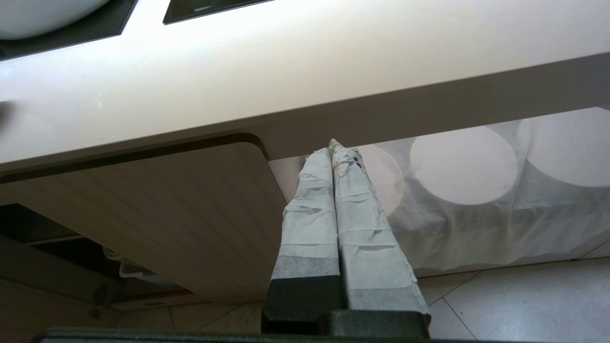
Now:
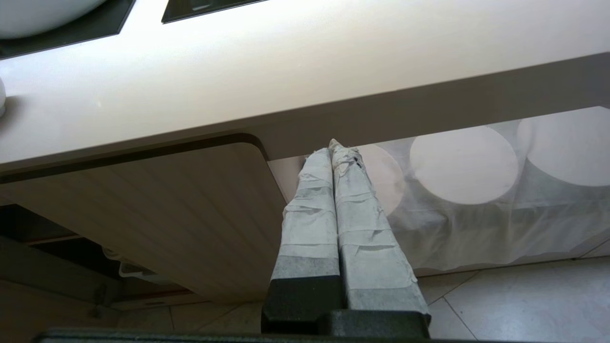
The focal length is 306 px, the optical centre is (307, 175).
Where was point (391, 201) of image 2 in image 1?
[391, 201]
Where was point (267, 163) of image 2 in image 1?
[267, 163]
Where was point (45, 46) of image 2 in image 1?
[47, 47]
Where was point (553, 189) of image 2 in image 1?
[553, 190]
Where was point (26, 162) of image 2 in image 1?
[28, 161]
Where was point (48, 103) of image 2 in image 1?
[50, 103]
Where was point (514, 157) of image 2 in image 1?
[514, 158]
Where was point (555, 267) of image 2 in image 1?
[555, 268]
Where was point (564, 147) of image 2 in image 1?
[564, 148]
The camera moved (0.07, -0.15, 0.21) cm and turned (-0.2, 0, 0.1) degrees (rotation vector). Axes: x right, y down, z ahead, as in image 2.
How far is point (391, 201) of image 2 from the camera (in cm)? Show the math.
Match in image 1: (391, 201)
Lens distortion: small
Without the rotation = (391, 201) rotated by (0.2, 0, -0.1) degrees = (391, 200)
Parallax in y = 200 - 201 = -1 px, too small to triangulate
Estimated depth ≈ 72.5 cm
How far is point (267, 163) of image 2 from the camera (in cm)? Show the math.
Match in image 1: (267, 163)
Lens distortion: small
Without the rotation = (267, 163) rotated by (0.2, 0, -0.1) degrees = (267, 162)
Parallax in y = 162 - 163 = -1 px, too small to triangulate
Estimated depth ≈ 43.4 cm
